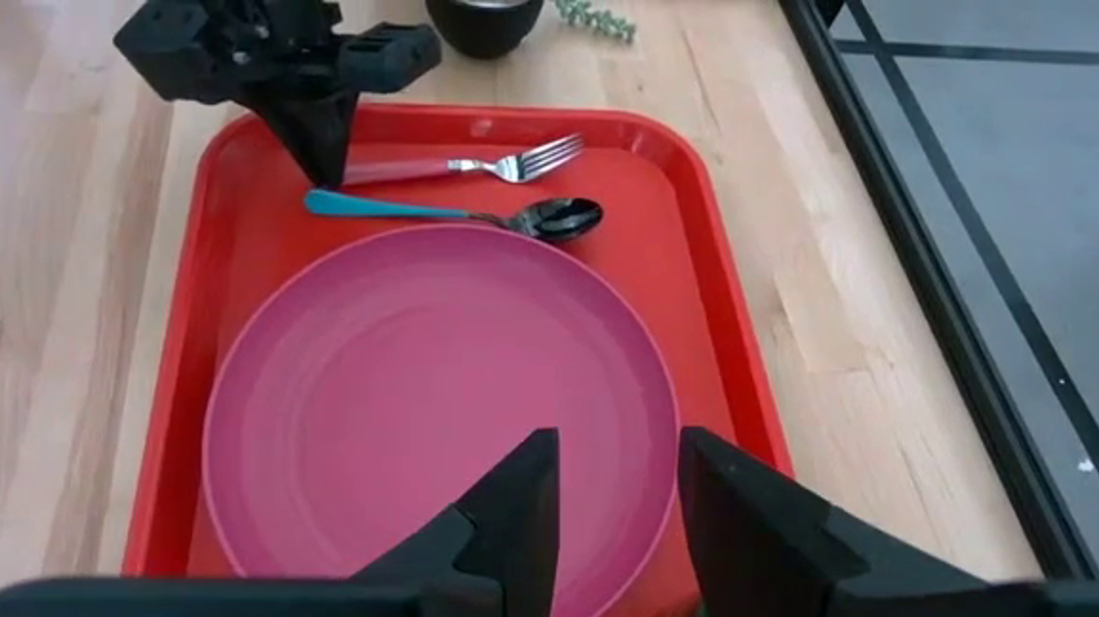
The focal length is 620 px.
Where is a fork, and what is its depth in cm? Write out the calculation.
Location: (526, 164)
Endpoints: (351, 184), (576, 155)
Size in pixels = √((576 - 351)² + (184 - 155)²) = 227 px
Real size ≈ 16.3 cm
Distance from the camera = focal length × real size / size in pixels = 620 × 16.3 / 227 = 44.5 cm
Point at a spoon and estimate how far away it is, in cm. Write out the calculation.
Location: (557, 219)
Endpoints: (310, 213), (598, 221)
Size in pixels = √((598 - 310)² + (221 - 213)²) = 288 px
Real size ≈ 19.3 cm
Distance from the camera = focal length × real size / size in pixels = 620 × 19.3 / 288 = 41.5 cm
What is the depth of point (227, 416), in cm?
31.5
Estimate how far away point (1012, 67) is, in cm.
215.0
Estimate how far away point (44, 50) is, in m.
0.443
